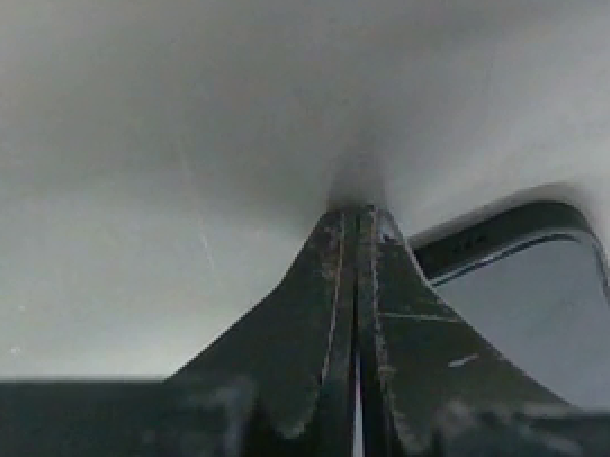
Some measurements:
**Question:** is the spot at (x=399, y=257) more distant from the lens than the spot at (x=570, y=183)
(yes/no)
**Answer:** No

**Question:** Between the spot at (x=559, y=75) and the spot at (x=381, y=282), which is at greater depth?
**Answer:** The spot at (x=559, y=75)

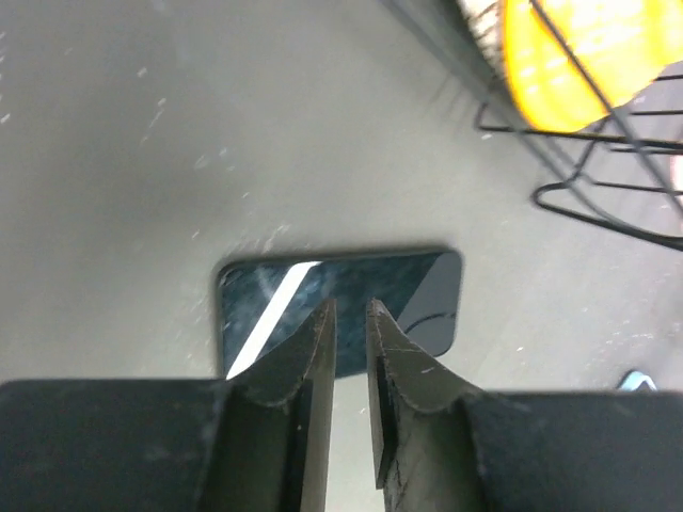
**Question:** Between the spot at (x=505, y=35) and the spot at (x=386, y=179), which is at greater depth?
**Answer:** The spot at (x=386, y=179)

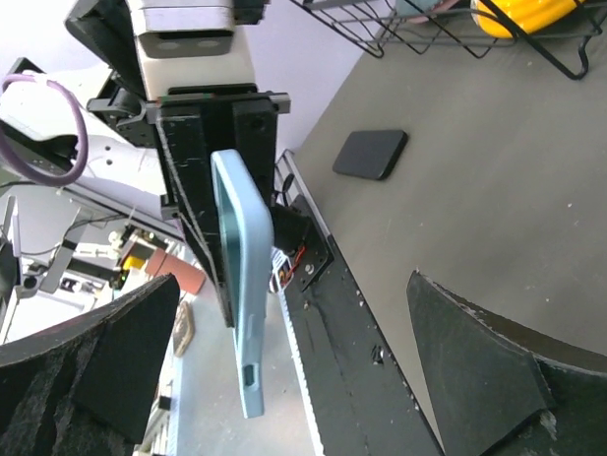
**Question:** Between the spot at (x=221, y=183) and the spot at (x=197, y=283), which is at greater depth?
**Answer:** The spot at (x=197, y=283)

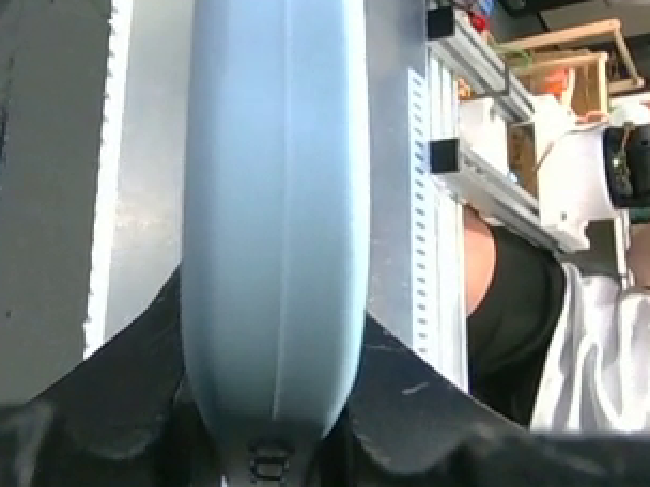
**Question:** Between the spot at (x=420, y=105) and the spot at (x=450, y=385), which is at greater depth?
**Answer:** The spot at (x=420, y=105)

